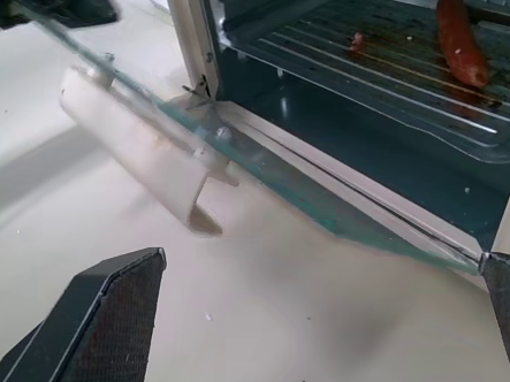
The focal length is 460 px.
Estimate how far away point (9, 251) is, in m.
0.326
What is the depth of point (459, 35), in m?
0.289
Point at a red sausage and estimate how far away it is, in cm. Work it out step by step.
Position in the image: (465, 60)
Endpoints: (441, 49), (474, 37)
Size in the image = √((474 − 441)² + (49 − 37)²) = 35 px
Actual size ≈ 2.2 cm
Distance from the camera = focal length × actual size ÷ size in the image = 460 × 2.2 ÷ 35 = 28.9 cm
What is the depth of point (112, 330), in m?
0.074
